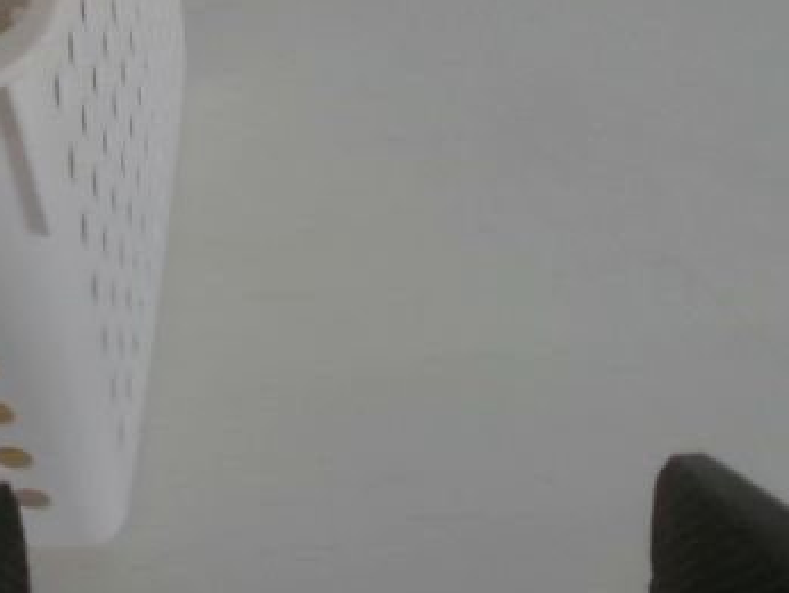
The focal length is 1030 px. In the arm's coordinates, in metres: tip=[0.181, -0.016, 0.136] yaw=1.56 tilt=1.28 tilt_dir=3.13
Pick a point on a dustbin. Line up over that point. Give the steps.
Dustbin: pixel (99, 119)
Where the gripper would land: below the picture
Error right in the picture ≈ -0.052 m
Error up in the picture ≈ 0.129 m
Picture right, in the arm's axes = (cos(yaw), sin(yaw)) = (cos(1.56), sin(1.56)) = (0.011, 1.000)
Picture up, in the arm's axes = (-sin(yaw), cos(yaw)) = (-1.000, 0.011)
Move = error right × picture right + error up × picture up = -0.052 × (0.011, 1.000) + 0.129 × (-1.000, 0.011) = (-0.130, -0.051) m
Target = tip + move = (0.181, -0.016) + (-0.130, -0.051) = (0.051, -0.067) m
Distance to move = √((-0.130)² + (-0.051)²) = 0.140 m
Lined up already (within 0.02 m)? 0.140 ≥ 0.02, so no
